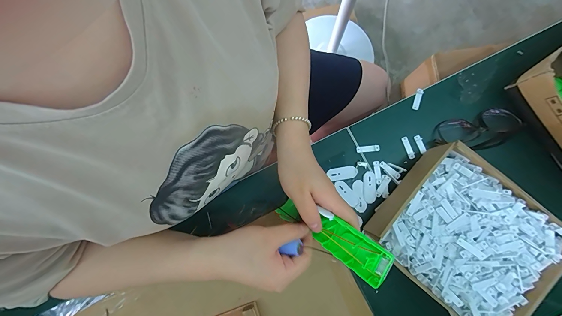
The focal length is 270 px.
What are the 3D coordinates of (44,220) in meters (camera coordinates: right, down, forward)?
(-0.172, 0.045, 0.198)

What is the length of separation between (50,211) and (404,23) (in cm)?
144.0

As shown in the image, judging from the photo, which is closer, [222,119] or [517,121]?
[222,119]

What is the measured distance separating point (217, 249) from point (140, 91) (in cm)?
18.5

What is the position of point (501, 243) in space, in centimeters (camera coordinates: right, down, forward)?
(29.8, 11.6, 36.7)

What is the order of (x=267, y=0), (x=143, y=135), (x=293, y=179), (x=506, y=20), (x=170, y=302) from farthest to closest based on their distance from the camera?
(x=506, y=20), (x=170, y=302), (x=293, y=179), (x=267, y=0), (x=143, y=135)

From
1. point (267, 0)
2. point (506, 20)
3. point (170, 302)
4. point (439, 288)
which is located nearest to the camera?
point (267, 0)

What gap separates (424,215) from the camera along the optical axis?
38.5 centimetres

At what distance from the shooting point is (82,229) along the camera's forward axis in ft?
0.745

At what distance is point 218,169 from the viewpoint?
0.291 m

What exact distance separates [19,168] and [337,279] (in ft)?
1.293

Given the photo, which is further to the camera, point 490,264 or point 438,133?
point 438,133

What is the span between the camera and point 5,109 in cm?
14.8

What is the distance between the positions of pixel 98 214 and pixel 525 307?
506mm

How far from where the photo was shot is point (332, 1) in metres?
1.301

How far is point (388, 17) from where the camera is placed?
1.225 meters

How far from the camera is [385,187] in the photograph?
436 mm

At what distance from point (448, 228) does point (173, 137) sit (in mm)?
386

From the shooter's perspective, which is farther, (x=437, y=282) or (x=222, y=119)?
(x=437, y=282)

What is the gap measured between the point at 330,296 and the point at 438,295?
148mm

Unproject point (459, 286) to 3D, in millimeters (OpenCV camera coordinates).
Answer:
(241, 173, 367)

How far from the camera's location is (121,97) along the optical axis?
0.178m

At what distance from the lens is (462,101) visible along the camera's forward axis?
457 millimetres
